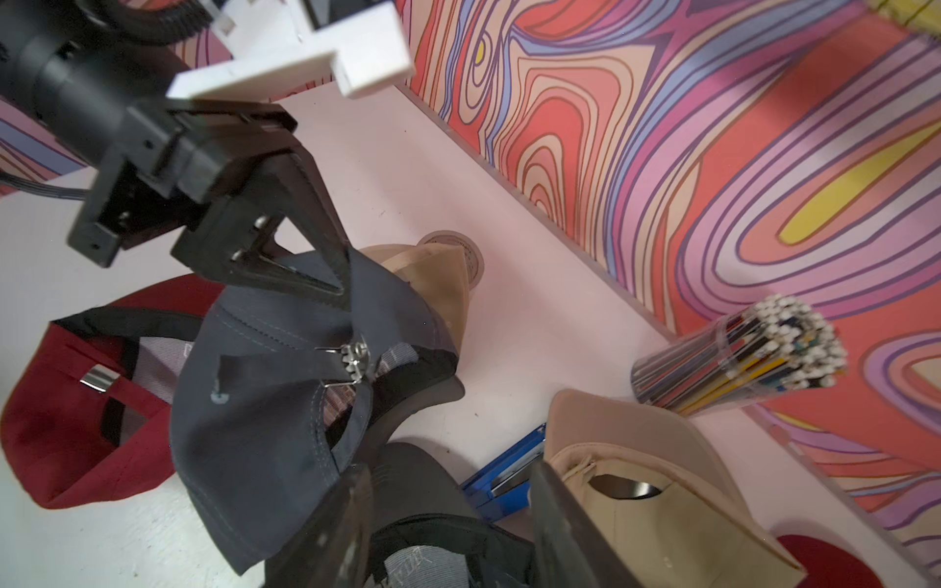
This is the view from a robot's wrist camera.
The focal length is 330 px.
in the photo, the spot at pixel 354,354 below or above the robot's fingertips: above
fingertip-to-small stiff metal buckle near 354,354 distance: 92 mm
